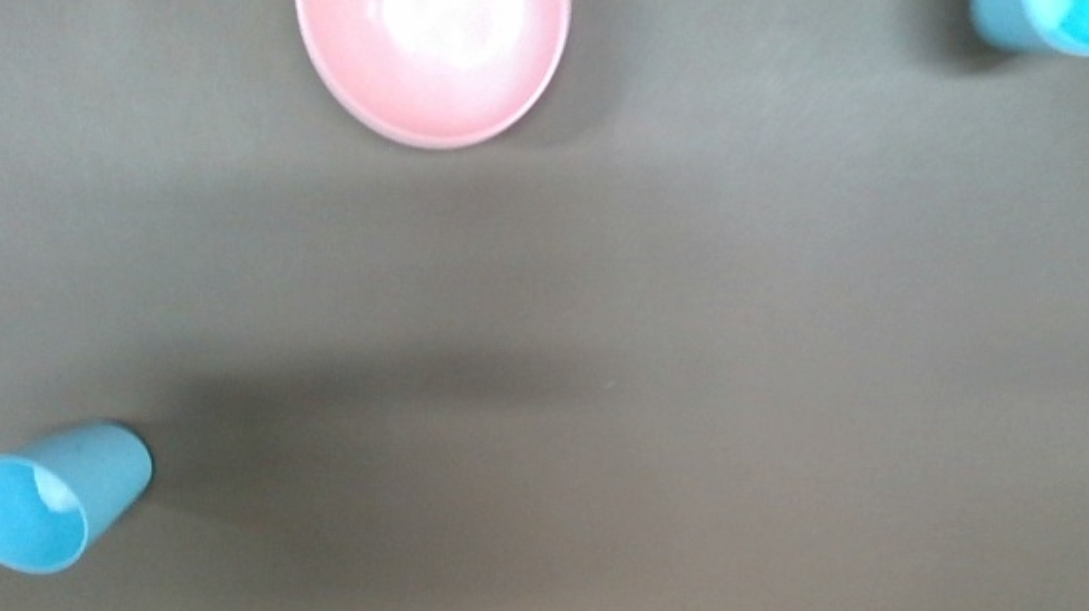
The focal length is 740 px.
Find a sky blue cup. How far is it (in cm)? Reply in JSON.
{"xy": [69, 483], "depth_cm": 42.6}
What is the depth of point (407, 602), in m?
0.55
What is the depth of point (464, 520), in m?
0.52
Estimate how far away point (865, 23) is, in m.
0.41
